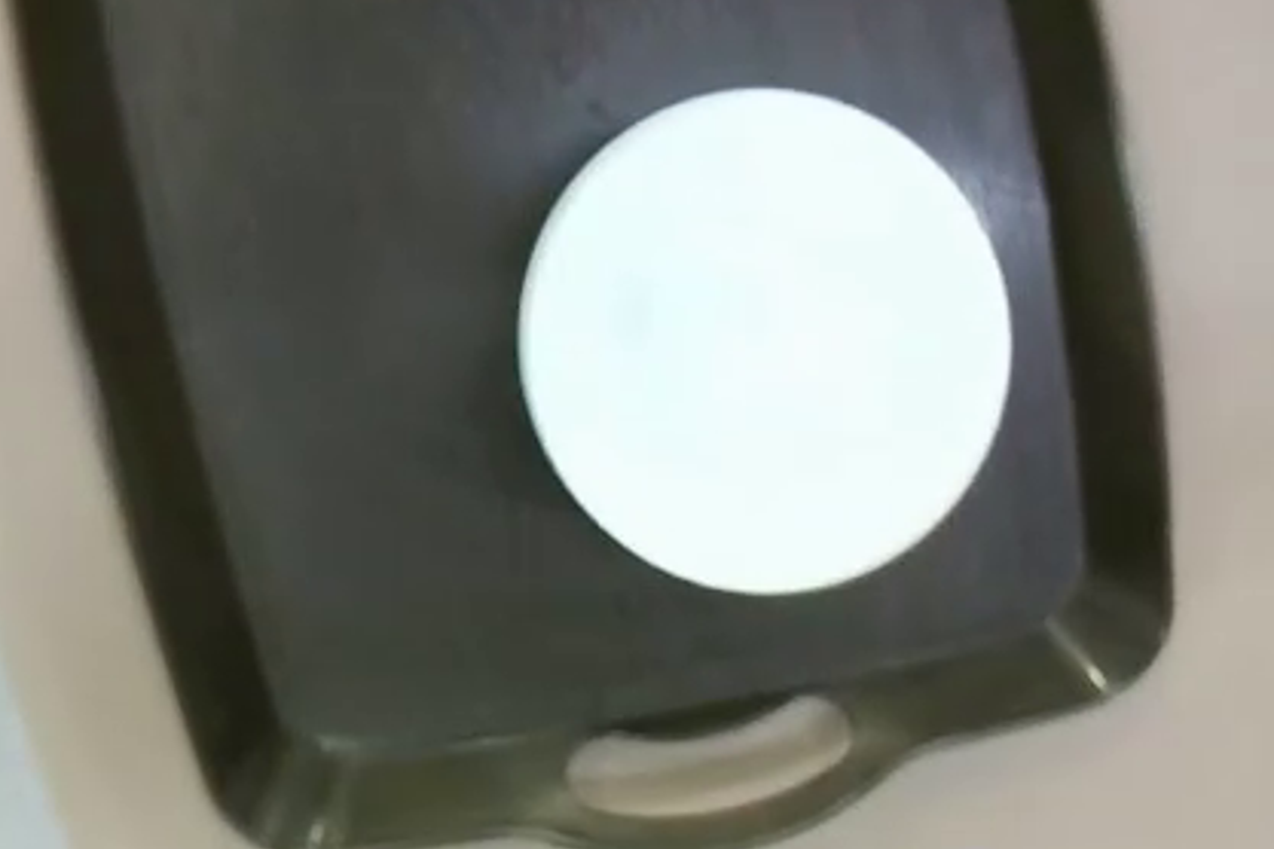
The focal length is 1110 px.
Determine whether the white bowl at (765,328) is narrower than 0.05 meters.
No

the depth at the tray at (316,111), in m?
0.280

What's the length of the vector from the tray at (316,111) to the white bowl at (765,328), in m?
0.133

